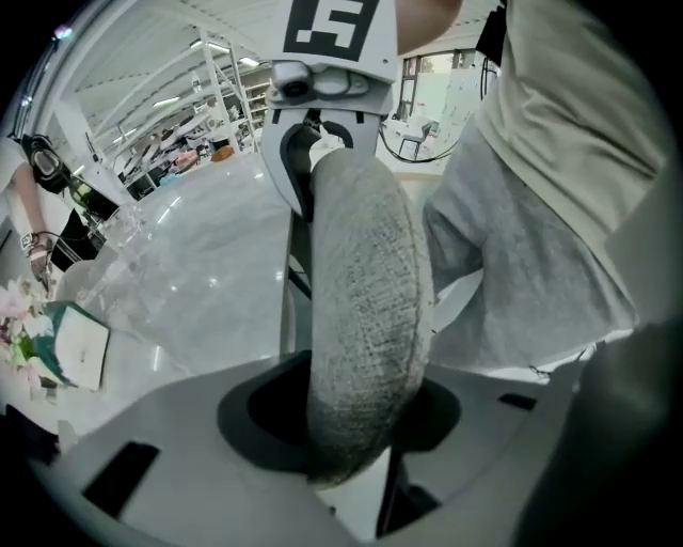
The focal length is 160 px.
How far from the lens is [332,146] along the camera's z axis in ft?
10.554

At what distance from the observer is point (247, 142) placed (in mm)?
1486

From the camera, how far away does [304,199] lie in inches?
6.17

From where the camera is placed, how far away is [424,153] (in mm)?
2754

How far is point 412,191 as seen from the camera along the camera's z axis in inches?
63.92
